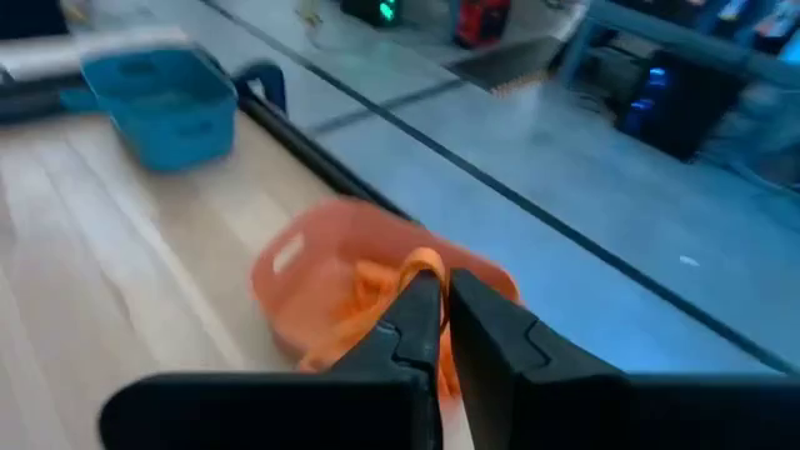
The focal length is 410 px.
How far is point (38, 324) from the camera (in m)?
0.264
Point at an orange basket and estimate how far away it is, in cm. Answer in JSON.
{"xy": [343, 233], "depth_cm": 29.8}
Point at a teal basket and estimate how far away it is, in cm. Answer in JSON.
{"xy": [165, 94], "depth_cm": 46.3}
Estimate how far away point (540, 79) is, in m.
2.713
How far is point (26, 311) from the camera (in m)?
0.269
